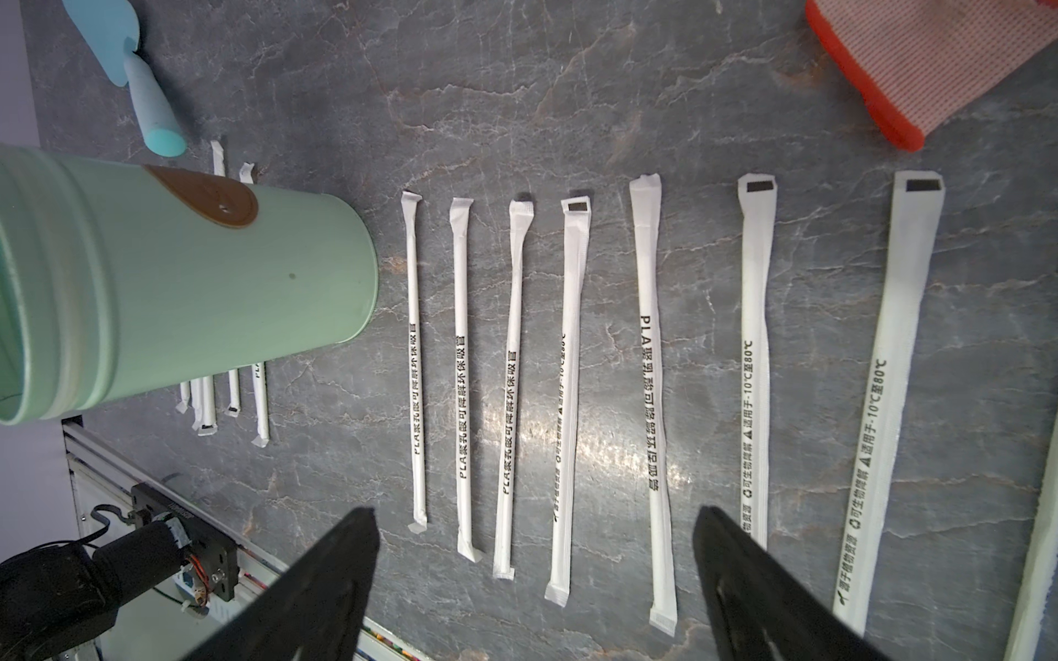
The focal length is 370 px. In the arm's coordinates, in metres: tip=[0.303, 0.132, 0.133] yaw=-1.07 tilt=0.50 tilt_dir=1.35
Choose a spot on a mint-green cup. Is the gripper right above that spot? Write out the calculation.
Mint-green cup: pixel (149, 297)
Where the gripper would land: (616, 389)
Error right in the picture ~ -0.172 m
Error up in the picture ~ 0.050 m
Picture right, in the arm's axes = (cos(yaw), sin(yaw)) = (cos(-1.07), sin(-1.07)) = (0.480, -0.877)
Picture up, in the arm's axes = (-sin(yaw), cos(yaw)) = (0.877, 0.480)
Move = error right * picture right + error up * picture up = -0.172 * (0.480, -0.877) + 0.050 * (0.877, 0.480) = (-0.039, 0.175) m
New position = tip + move = (0.303, 0.132) + (-0.039, 0.175) = (0.264, 0.307) m
Length of the move = sqrt((-0.039)**2 + 0.175**2) = 0.179 m
Lined up (within 0.02 m)? 0.179 >= 0.02, so no
